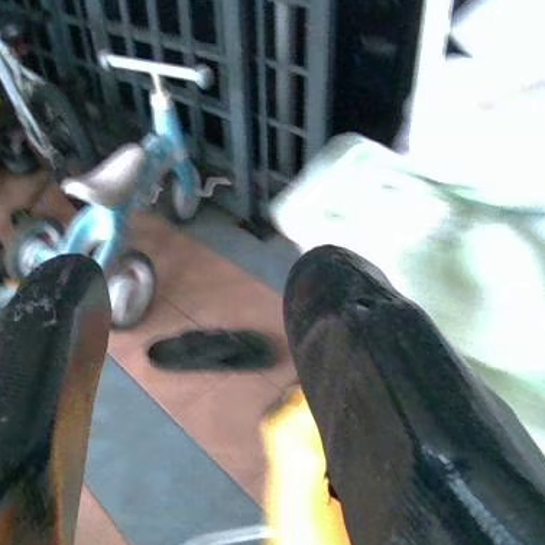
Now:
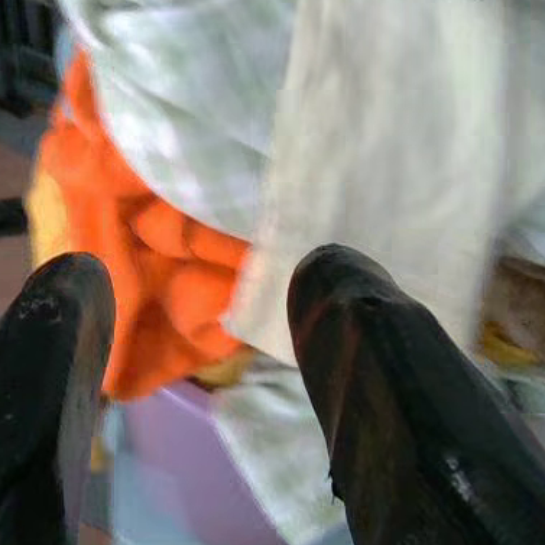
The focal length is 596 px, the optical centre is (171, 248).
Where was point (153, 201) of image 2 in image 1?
out of view
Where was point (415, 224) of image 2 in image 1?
out of view
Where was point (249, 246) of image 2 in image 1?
out of view
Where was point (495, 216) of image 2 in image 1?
out of view
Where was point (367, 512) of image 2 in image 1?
on the gripper
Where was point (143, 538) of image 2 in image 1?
out of view
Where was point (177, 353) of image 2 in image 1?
out of view
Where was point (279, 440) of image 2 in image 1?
out of view
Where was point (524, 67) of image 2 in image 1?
out of view
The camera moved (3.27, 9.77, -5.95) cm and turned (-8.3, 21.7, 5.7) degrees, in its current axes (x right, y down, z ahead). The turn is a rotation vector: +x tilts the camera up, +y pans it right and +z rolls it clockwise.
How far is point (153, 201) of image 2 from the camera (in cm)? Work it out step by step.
Same point in image 1: out of view, so can't triangulate
Depth ≈ 26.6 cm
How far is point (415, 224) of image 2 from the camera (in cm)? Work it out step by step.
Same point in image 1: out of view, so can't triangulate
Depth ≈ 22.5 cm
